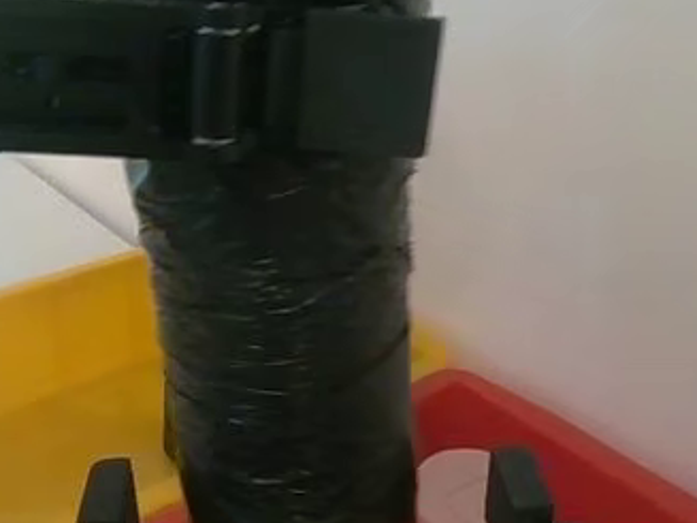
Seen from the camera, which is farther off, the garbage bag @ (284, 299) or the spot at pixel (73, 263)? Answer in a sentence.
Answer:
It would be the spot at pixel (73, 263).
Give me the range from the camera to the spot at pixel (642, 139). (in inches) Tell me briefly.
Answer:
Looks like 12.4 inches.
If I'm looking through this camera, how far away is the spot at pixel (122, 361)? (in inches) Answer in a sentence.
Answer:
Its depth is about 17.7 inches.
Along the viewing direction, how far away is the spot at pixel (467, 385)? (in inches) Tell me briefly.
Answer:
Around 14.4 inches.
